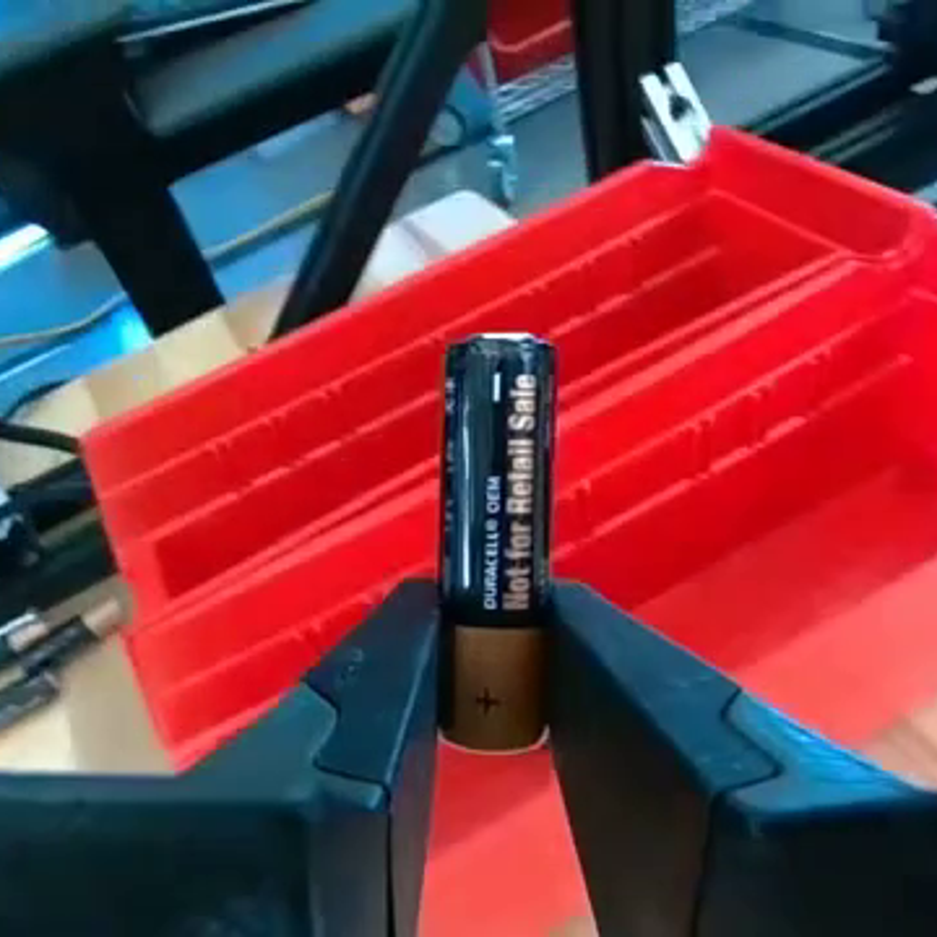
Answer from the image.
Estimate the camera's range to the red tray near column 888, row 417. Roughly is fine. Use a full sentence.
Answer: The camera sees the red tray near column 888, row 417 at a depth of 30 centimetres.
Is the black-and-copper battery near column 501, row 365's width under 3 centimetres?
Answer: yes
Range to the black-and-copper battery near column 501, row 365? Roughly is fine. Use a full sentence.
Answer: The range from the camera to the black-and-copper battery near column 501, row 365 is 10 centimetres.
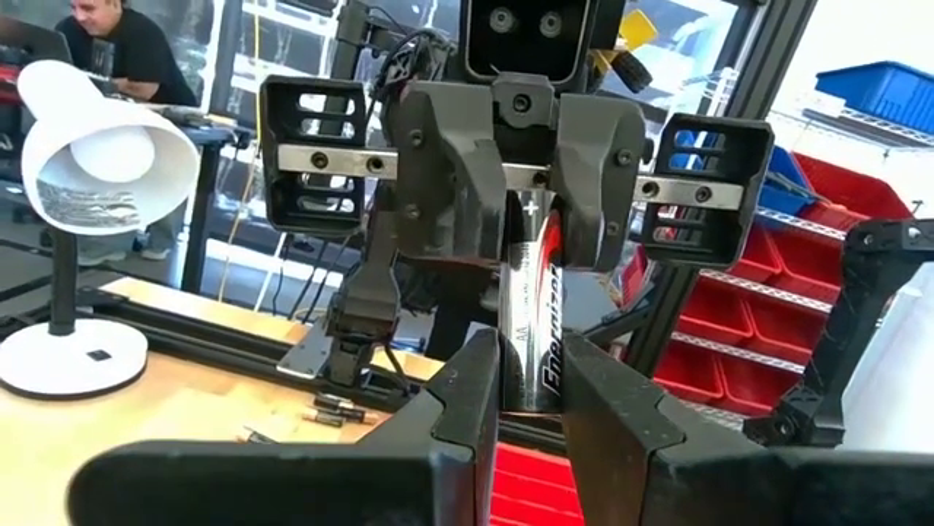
Estimate the camera's range to the red tray near column 686, row 373. Roughly is fine. Use a full sentence.
Answer: The camera sees the red tray near column 686, row 373 at a depth of 242 centimetres.
Range to the silver-and-black battery? Roughly is fine. Use a full sentence.
Answer: The range from the camera to the silver-and-black battery is 10 centimetres.
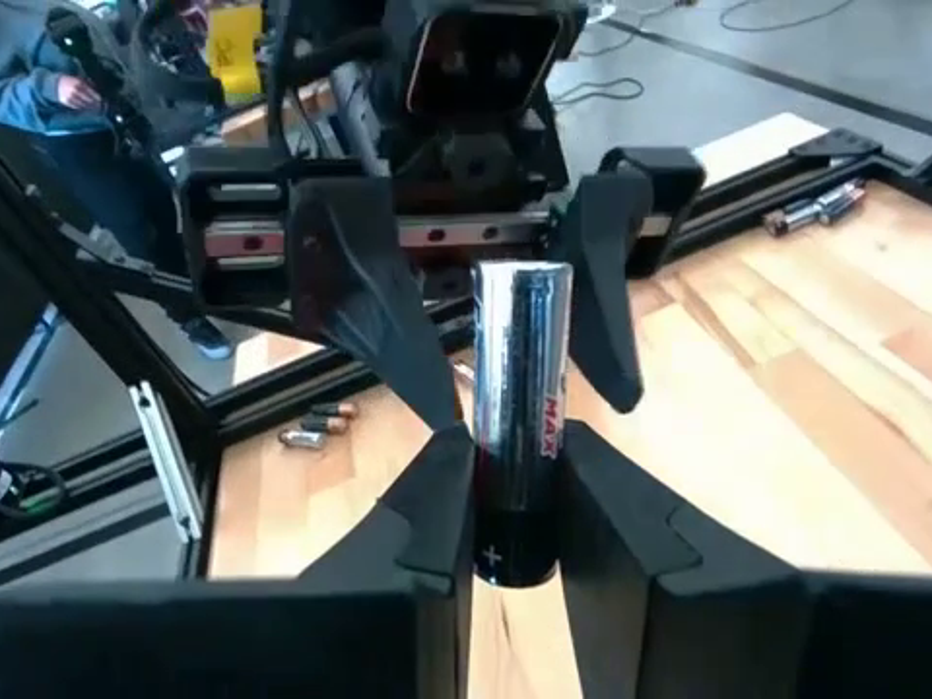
Estimate the camera's range to the small silvery cylindrical battery near column 521, row 290. Roughly is fine. Use a full sentence.
Answer: The camera sees the small silvery cylindrical battery near column 521, row 290 at a depth of 9 centimetres.
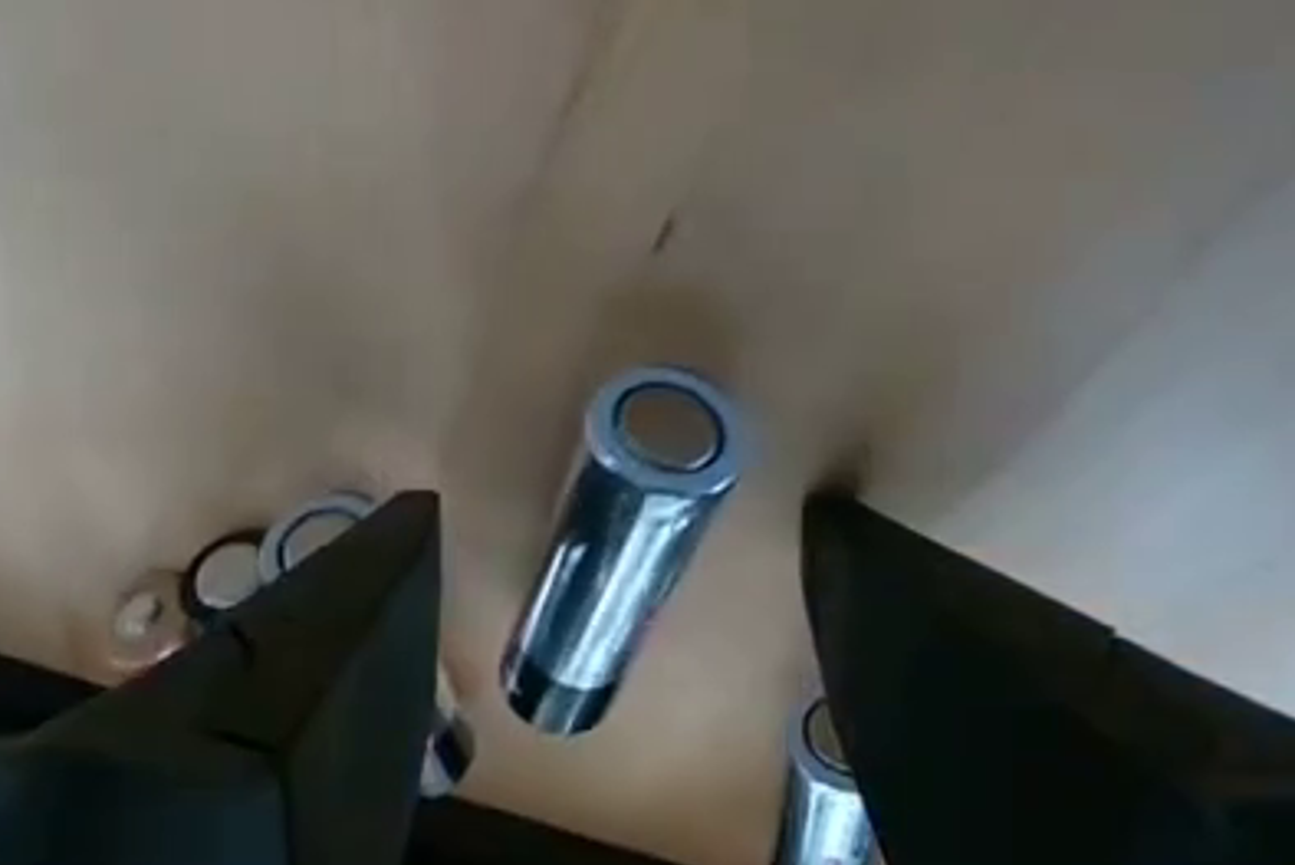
Estimate the camera's range to the silver-and-black battery near column 659, row 465. Roughly is fine. Use a full sentence.
Answer: The camera sees the silver-and-black battery near column 659, row 465 at a depth of 9 centimetres.
